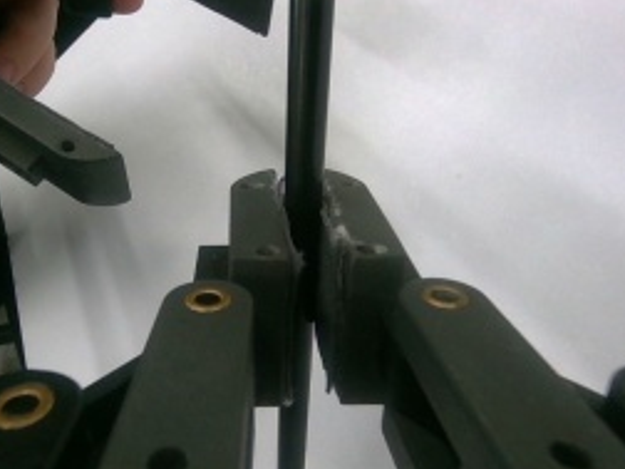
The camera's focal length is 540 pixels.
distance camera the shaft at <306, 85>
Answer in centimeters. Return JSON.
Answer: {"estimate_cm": 9.1}
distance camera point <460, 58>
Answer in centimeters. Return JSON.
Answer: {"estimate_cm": 20.3}
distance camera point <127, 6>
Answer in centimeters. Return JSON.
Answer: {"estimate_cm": 19.3}
